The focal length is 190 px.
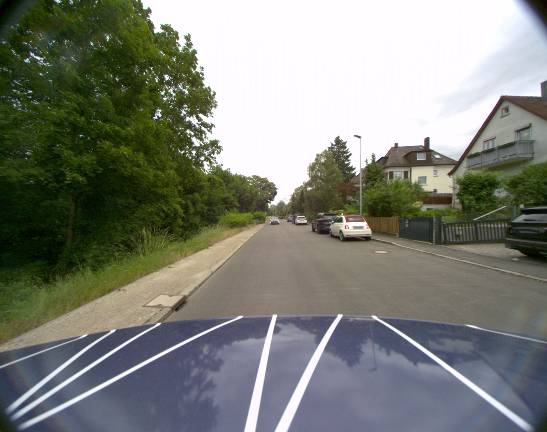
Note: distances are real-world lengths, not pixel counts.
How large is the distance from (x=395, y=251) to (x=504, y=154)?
47.5ft

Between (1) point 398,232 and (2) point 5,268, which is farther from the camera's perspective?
(1) point 398,232

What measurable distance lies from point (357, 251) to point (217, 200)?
74.3 ft

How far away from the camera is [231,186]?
32.6 m

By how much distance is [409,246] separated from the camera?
8948mm

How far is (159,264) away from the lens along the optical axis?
5.67 meters

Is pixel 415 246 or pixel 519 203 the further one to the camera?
pixel 519 203

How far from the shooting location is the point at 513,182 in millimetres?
10613

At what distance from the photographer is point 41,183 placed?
5.26m

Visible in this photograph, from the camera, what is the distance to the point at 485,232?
26.4 ft

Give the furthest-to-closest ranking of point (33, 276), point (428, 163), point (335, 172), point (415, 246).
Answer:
point (335, 172) > point (428, 163) > point (415, 246) > point (33, 276)

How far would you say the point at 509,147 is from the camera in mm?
13824

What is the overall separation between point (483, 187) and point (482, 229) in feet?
9.24

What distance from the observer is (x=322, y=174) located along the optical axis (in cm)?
4265

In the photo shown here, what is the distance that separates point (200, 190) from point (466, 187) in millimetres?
23128

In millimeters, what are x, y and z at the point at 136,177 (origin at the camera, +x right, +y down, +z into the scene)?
(-5093, -1433, 7272)

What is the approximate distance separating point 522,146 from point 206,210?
2692 centimetres

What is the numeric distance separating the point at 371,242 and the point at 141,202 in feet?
37.3

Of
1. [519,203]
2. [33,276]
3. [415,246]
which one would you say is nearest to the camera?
[33,276]

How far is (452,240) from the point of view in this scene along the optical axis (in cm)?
826

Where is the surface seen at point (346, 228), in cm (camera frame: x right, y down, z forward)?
(402, 71, 1060)

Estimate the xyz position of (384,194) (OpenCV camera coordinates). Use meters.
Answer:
(6.71, -1.29, 11.61)

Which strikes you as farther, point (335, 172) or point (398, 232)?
point (335, 172)
